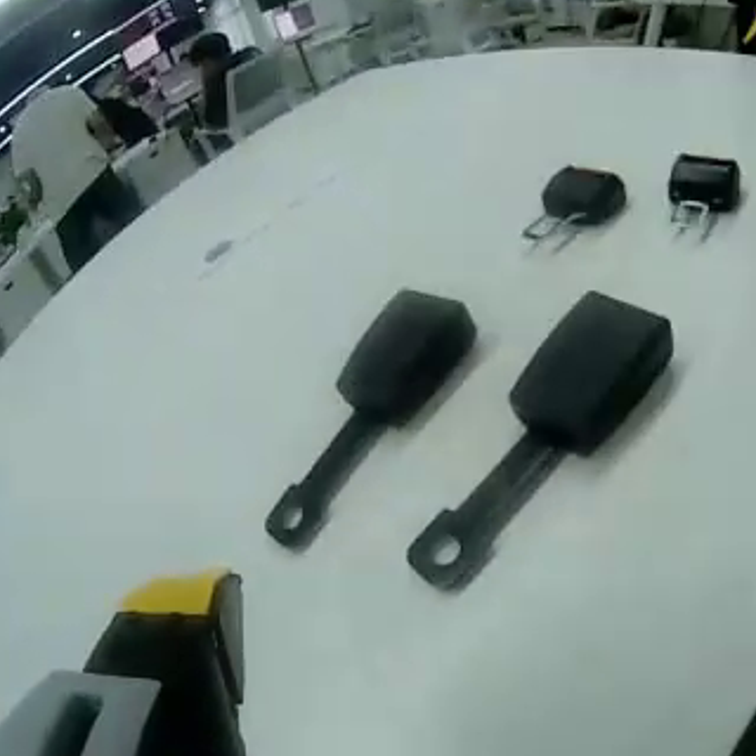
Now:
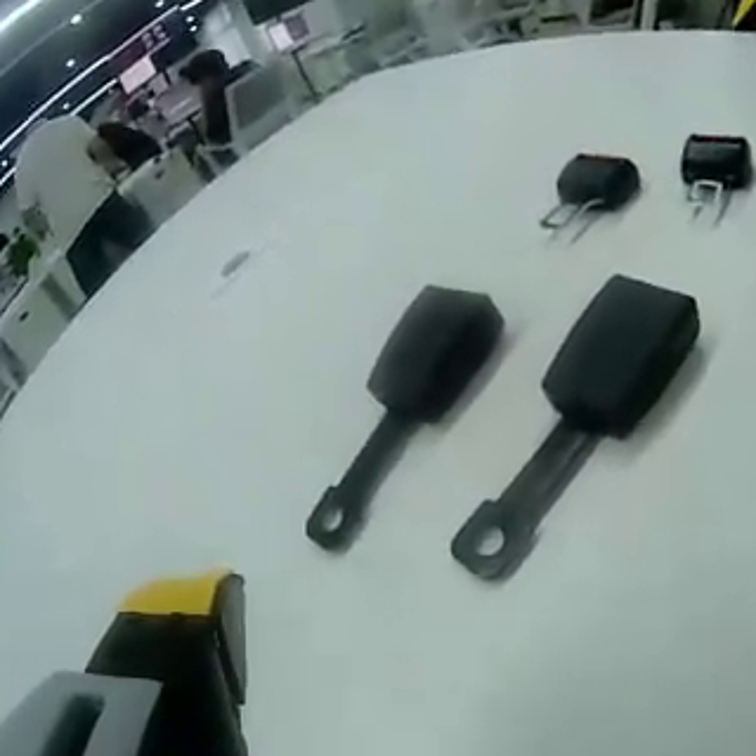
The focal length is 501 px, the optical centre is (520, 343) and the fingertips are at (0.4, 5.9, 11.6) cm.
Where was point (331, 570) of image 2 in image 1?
[290, 567]
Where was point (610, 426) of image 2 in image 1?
[575, 443]
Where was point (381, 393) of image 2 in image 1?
[349, 393]
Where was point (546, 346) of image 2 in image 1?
[517, 358]
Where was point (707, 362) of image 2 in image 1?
[678, 385]
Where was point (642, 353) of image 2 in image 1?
[612, 372]
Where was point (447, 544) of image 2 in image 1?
[404, 550]
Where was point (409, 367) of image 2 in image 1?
[379, 369]
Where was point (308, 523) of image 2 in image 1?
[268, 519]
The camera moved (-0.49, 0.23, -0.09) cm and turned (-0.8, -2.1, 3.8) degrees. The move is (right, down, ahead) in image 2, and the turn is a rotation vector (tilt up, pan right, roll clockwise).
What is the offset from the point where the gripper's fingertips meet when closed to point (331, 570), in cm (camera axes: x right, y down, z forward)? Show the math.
In image 1: (290, 567)
Lens distortion: too large to triangulate
Depth by eye ≈ 20.2 cm
Right of the camera ≈ -8.7 cm
Down from the camera ≈ 10.5 cm
Offset = (right, down, depth) - fingertips = (-8.7, 10.5, 20.2) - (0.4, 5.9, 11.6) = (-9.1, 4.6, 8.6) cm
Between the fingers? no
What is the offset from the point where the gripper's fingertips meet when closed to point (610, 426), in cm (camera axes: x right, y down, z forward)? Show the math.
In image 1: (575, 443)
Lens distortion: too large to triangulate
Depth by eye ≈ 21.3 cm
Right of the camera = (x - centre x) * depth / focal length = (610 - 520) * 21.3 / 501 = 3.8 cm
Down from the camera = (y - centre y) * depth / focal length = (426 - 343) * 21.3 / 501 = 3.5 cm
Offset = (right, down, depth) - fingertips = (3.8, 3.5, 21.3) - (0.4, 5.9, 11.6) = (3.4, -2.4, 9.7) cm
Between the fingers? no
